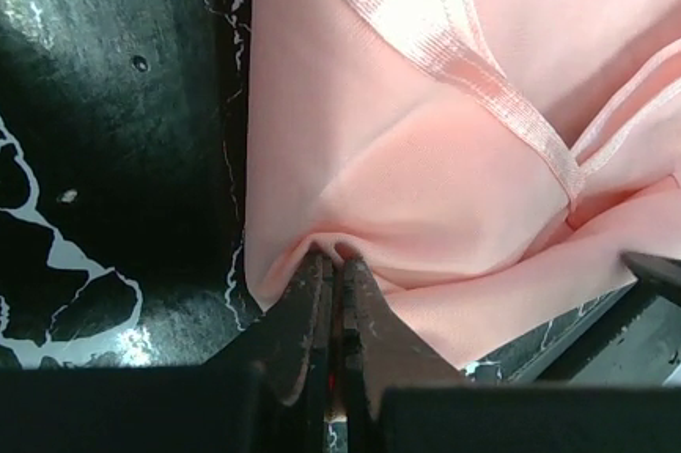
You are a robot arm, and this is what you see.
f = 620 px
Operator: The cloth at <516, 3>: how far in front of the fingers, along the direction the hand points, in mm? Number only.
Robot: 61
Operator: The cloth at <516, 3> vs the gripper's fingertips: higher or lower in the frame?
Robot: higher
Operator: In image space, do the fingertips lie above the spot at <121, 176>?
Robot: no
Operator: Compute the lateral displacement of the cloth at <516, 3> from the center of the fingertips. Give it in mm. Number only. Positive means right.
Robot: +46
